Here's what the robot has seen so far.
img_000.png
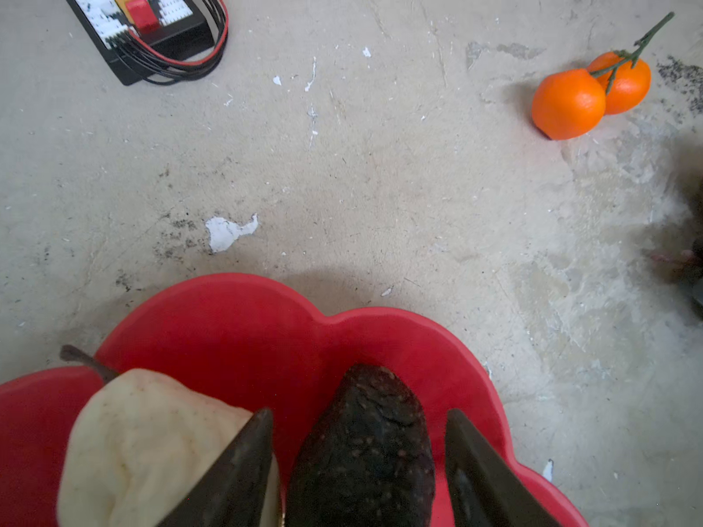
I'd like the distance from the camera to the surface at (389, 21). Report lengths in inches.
9.3 in
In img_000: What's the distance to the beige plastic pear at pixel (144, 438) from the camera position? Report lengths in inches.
3.7 in
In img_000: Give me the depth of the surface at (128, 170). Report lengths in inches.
7.3 in
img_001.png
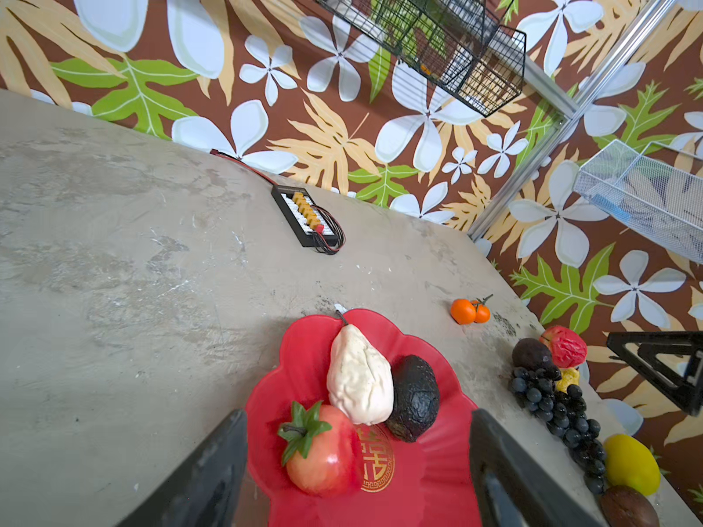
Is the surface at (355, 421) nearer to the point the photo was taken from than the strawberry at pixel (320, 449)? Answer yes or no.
No
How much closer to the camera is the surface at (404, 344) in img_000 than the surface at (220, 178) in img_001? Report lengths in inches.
14.8 in
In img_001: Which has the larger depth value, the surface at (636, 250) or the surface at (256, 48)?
The surface at (636, 250)
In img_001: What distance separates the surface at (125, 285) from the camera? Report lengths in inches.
11.7 in
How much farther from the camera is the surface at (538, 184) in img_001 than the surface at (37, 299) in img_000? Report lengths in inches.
25.8 in
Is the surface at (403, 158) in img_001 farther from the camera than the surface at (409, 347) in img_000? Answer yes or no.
Yes
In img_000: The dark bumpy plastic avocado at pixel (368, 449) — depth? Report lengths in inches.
4.1 in
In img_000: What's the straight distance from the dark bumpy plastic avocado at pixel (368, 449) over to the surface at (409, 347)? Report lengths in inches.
1.5 in
